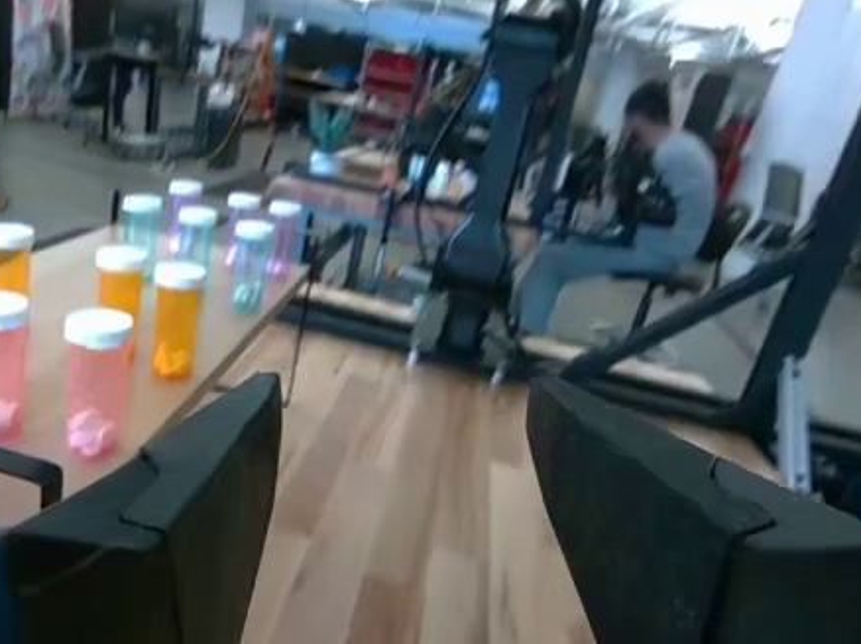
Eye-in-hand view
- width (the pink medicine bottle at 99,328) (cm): 2.4
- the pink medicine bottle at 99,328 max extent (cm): 6.3
